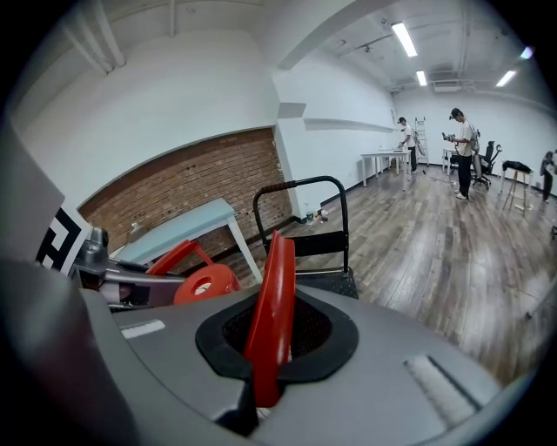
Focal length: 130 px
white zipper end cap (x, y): not found
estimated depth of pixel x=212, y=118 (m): 1.0
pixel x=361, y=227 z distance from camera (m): 1.4
